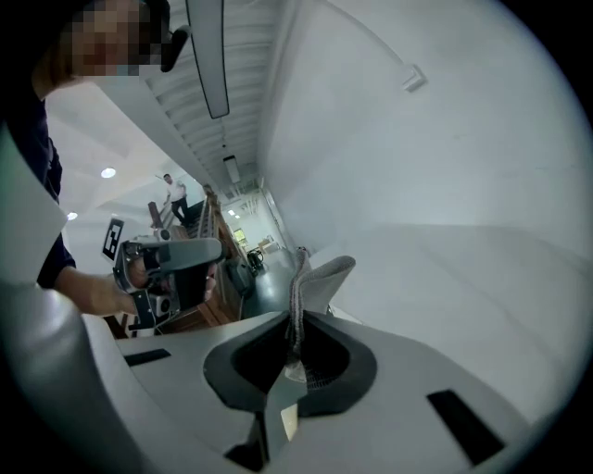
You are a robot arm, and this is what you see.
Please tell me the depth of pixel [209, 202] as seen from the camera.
About 248 centimetres.
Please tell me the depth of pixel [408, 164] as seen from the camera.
About 45 centimetres.
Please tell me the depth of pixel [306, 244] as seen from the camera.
About 234 centimetres.
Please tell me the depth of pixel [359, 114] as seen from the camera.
About 51 centimetres.
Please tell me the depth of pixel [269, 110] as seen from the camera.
About 125 centimetres.
